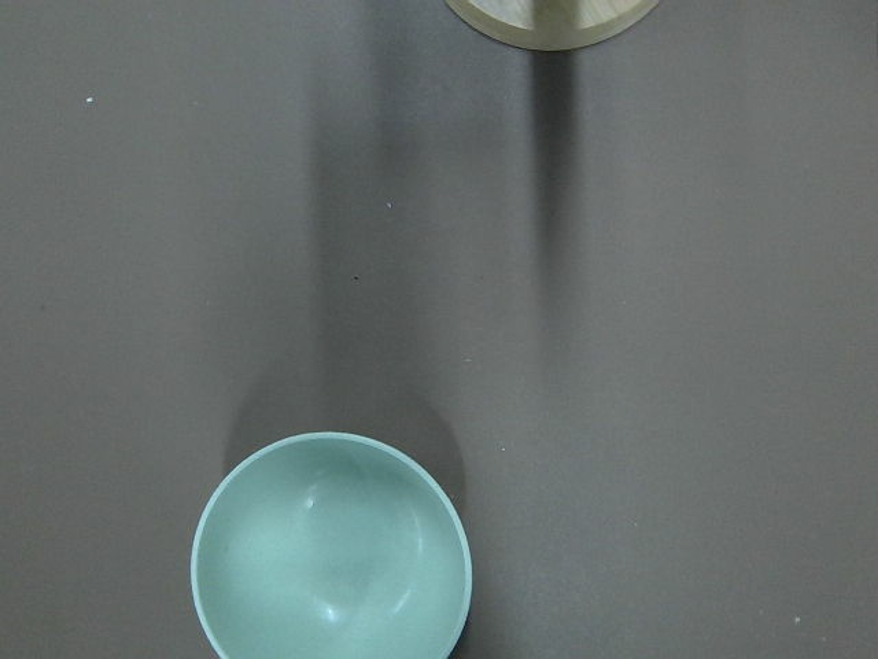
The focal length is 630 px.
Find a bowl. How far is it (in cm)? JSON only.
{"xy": [331, 549], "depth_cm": 35.4}
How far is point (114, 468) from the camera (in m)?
0.364
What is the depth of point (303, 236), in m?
0.355
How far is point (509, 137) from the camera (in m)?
0.346
